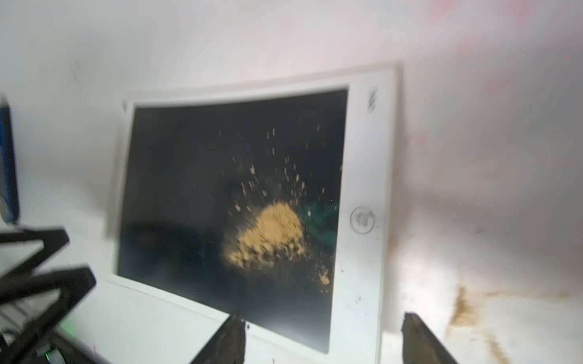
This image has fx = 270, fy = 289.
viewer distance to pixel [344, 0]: 14.7 centimetres
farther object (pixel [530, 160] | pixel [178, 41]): pixel [178, 41]
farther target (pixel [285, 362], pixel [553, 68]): pixel [285, 362]
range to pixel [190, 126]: 21.4 centimetres
